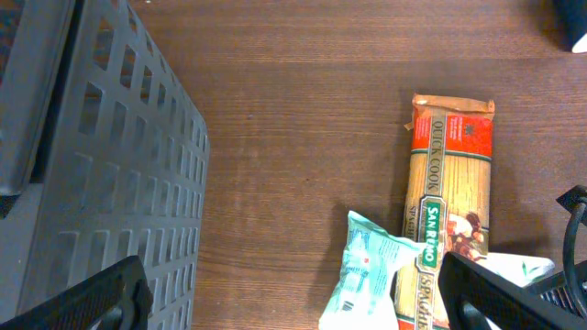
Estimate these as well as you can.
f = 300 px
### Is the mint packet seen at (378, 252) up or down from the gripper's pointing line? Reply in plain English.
For pointing at the mint packet seen at (378, 252), the required vertical shift in the gripper frame is down.

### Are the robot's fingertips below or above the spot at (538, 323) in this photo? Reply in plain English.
The robot's fingertips appear above the spot at (538, 323) in the photo.

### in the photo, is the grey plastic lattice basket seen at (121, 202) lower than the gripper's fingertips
No.

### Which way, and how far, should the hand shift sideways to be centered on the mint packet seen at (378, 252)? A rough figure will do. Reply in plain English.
Laterally, the mint packet seen at (378, 252) lies away from the gripper tips by 9 centimetres right.

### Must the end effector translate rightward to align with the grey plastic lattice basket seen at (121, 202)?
no

